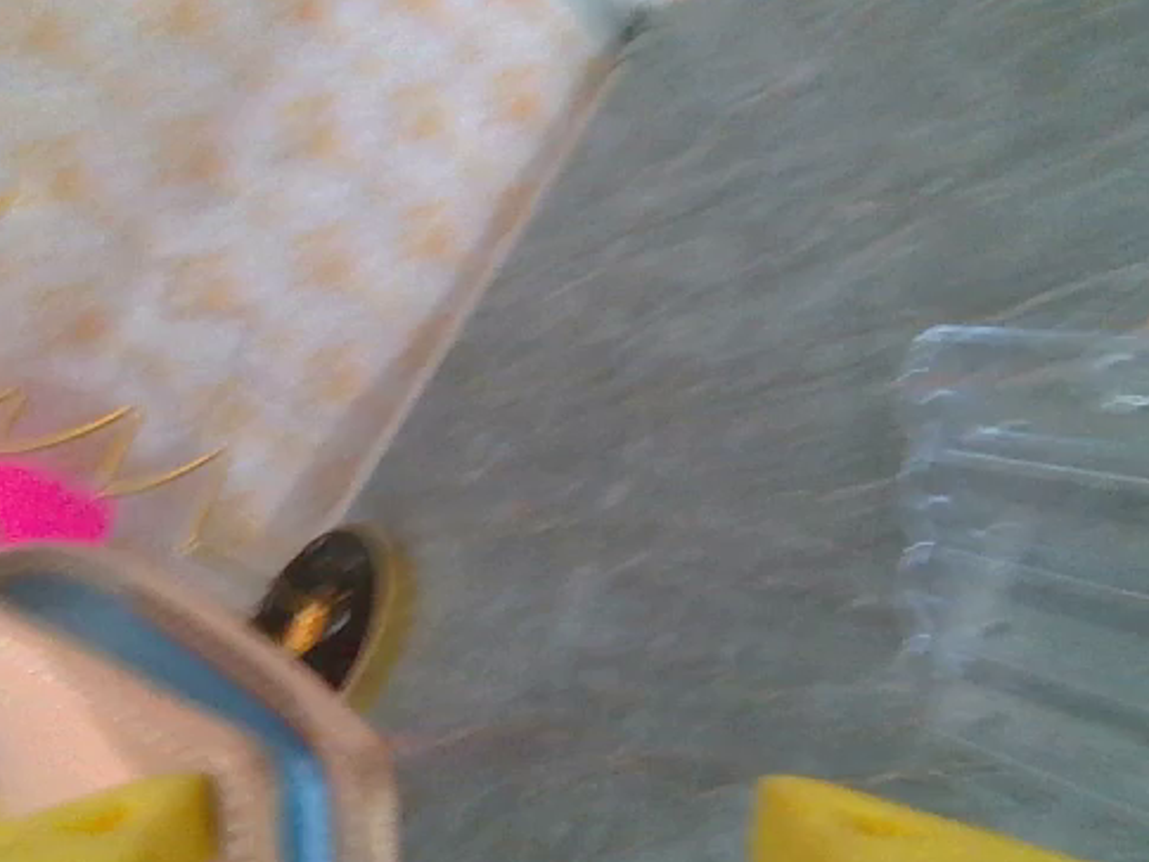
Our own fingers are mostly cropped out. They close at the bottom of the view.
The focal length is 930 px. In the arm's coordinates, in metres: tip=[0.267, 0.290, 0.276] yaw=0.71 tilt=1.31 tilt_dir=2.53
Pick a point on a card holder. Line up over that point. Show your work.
Card holder: pixel (167, 695)
Where the gripper would land: below the image
Offset right in the image: about -0.025 m
Offset up in the image: about 0.014 m
Image right, in the arm's axes = (cos(yaw), sin(yaw)) = (cos(0.71), sin(0.71)) = (0.758, 0.652)
Image up, in the arm's axes = (-sin(yaw), cos(yaw)) = (-0.652, 0.758)
Move = offset right * image right + offset up * image up = -0.025 * (0.758, 0.652) + 0.014 * (-0.652, 0.758) = (-0.028, -0.006) m
New position = tip + move = (0.267, 0.290) + (-0.028, -0.006) = (0.239, 0.284) m
Length of the move = sqrt((-0.028)^2 + (-0.006)^2) = 0.029 m
Lined up to begin with (within 0.02 m)? 0.029 >= 0.02, so no
